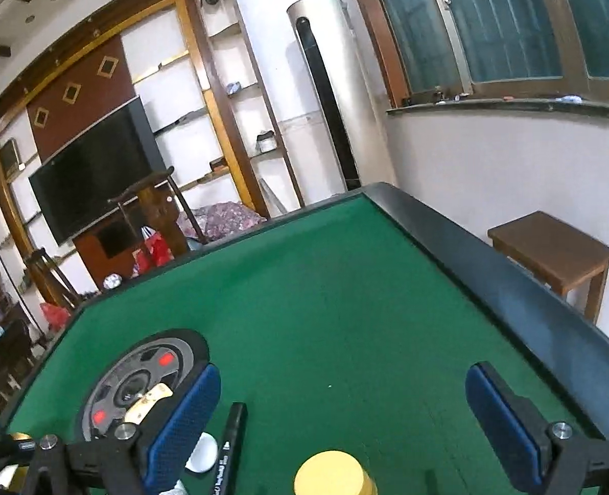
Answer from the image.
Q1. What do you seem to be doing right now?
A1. Probably reaching for something on the green table

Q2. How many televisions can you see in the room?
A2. Just one

Q3. Estimate the real-world distance between the yellow round cap at (335, 486) and the point at (315, 462). Measure in metres. Reply in plain English.
A3. About 0.02 m, straight-line.

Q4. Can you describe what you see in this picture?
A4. I see a green-topped table with a dark border holding a yellow round object, a black marker-like item and a round grey and black centre piece, with my gripper's blue-padded fingers in front and a room with a TV, shelves, chairs and a window behind.

